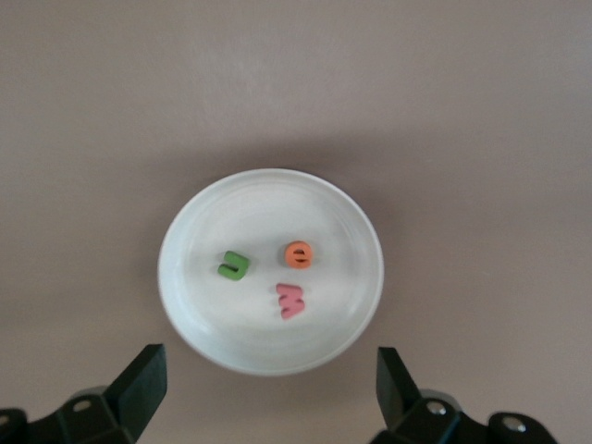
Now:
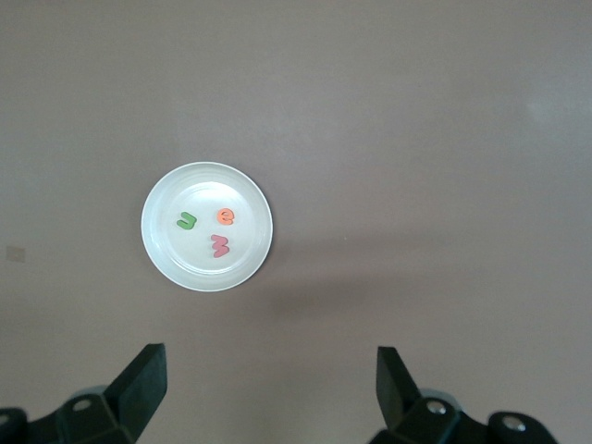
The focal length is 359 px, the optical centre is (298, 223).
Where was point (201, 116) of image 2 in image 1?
[248, 78]
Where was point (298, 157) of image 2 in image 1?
[422, 148]
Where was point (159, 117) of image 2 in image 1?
[170, 85]
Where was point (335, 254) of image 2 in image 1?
[472, 300]
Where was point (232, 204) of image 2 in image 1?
[309, 234]
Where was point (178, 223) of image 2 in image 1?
[221, 270]
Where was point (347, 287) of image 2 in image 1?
[486, 345]
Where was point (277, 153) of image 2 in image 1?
[386, 141]
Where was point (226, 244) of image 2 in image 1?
[301, 298]
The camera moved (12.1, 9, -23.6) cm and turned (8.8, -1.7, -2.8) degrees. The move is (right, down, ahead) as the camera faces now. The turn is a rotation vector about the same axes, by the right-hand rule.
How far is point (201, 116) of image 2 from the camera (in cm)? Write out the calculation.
Same point in image 1: (248, 78)
Lens distortion: small
With the camera's turn undone = (248, 78) rotated by (-8.8, 1.7, 2.8) degrees = (266, 137)
Shift in x = 266 - 201 = 65 px
Pixels from centre = 266 - 298 = -32 px
Depth = (focal length * move right - pixels from centre * move ahead) / shift = (359 * 12.1 - (-32) * (-23.6)) / 65 = (4343.9 - 755.2) / 65 = 3588.7 / 65 = 55.2 cm
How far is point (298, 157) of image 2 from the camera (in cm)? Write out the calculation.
Same point in image 1: (422, 148)
Lens distortion: small
With the camera's turn undone = (422, 148) rotated by (-8.8, 1.7, 2.8) degrees = (434, 210)
Shift in x = 434 - 298 = 136 px
Pixels from centre = 434 - 298 = 136 px
Depth = (focal length * move right - pixels from centre * move ahead) / shift = (359 * 12.1 - 136 * (-23.6)) / 136 = (4343.9 - (-3209.6)) / 136 = 7553.5 / 136 = 55.5 cm
